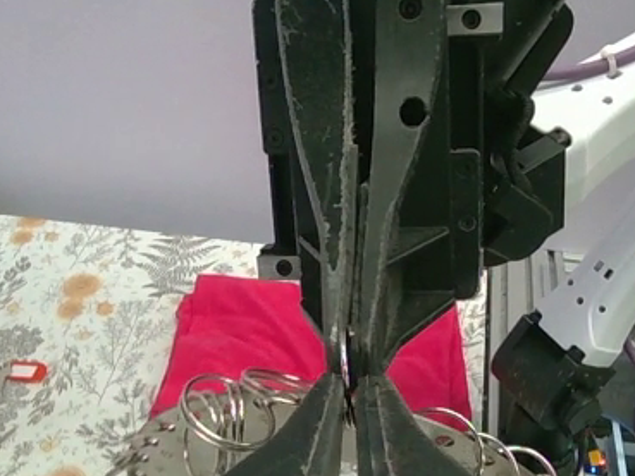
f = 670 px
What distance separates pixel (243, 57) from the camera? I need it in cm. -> ~78.9cm
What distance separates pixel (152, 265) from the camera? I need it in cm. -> ~84.3cm
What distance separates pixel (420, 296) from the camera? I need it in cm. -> ~21.5cm
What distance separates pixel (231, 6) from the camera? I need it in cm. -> ~75.8cm
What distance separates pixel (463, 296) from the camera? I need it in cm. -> ~22.3cm
